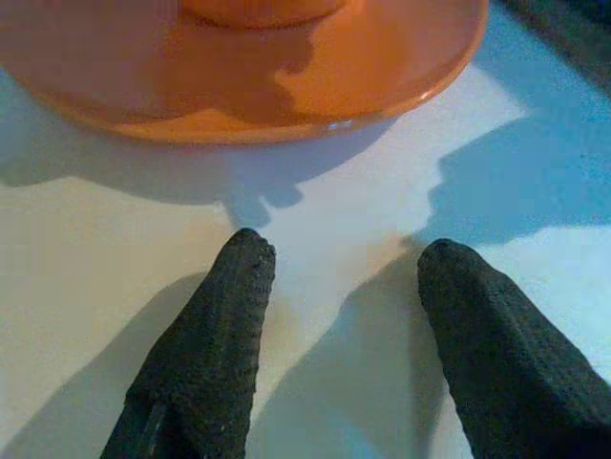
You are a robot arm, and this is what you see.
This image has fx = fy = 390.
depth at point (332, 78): 5.8 in
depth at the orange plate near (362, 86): 5.6 in
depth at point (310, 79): 5.8 in
